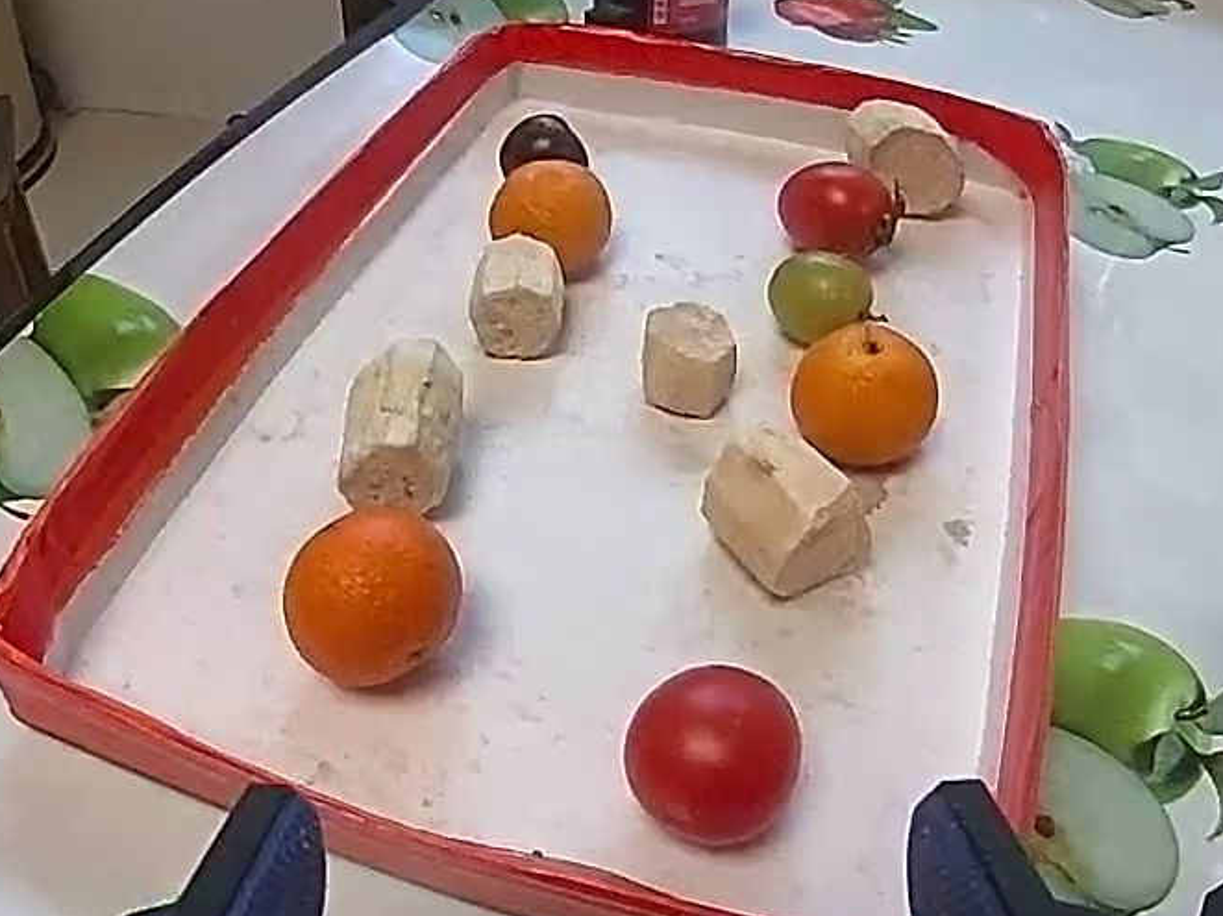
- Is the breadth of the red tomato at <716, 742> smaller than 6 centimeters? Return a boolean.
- True
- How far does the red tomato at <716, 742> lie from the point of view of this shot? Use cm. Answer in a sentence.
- The red tomato at <716, 742> has a depth from the camera of 19.3 centimeters.
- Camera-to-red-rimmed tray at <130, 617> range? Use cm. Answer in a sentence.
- From the lens, the red-rimmed tray at <130, 617> is about 23.9 centimeters away.
